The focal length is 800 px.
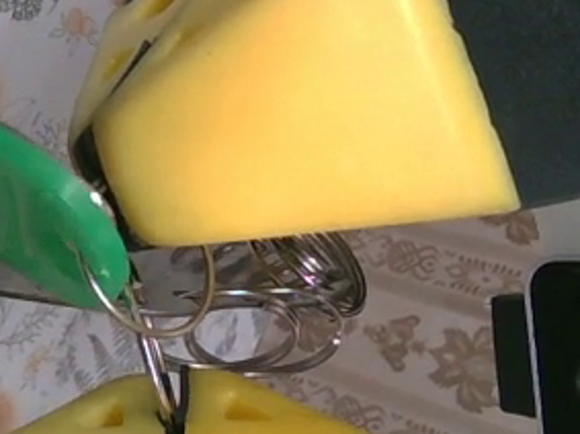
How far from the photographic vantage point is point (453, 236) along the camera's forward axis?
717 mm

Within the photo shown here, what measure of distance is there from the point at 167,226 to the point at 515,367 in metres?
0.104

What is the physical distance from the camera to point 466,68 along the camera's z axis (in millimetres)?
81

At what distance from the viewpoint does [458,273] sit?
2.308ft

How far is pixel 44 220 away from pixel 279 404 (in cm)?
3.0

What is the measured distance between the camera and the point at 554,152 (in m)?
0.091

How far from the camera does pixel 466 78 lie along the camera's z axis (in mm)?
81

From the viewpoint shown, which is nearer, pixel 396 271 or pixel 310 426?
pixel 310 426

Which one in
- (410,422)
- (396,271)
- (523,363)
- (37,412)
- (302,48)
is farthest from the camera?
(396,271)

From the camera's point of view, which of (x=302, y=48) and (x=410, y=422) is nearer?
(x=302, y=48)

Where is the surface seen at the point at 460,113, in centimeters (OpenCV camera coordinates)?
(1.6, -1.0, 8.0)

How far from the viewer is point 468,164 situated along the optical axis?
0.081m

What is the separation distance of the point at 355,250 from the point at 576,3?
64.3 centimetres

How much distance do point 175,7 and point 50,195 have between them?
2.7cm

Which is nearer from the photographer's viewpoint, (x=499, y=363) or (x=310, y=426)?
(x=310, y=426)

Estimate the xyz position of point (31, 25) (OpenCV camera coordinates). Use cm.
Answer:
(-12.0, -8.9, 35.6)

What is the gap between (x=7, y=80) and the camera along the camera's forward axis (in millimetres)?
352

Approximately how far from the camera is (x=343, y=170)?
3.15 inches

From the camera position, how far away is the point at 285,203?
3.17 inches

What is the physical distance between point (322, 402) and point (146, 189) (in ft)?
2.058

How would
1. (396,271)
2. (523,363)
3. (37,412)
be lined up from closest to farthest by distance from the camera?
(523,363) < (37,412) < (396,271)

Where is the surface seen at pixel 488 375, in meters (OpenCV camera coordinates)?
(0.149, 0.119, 0.664)
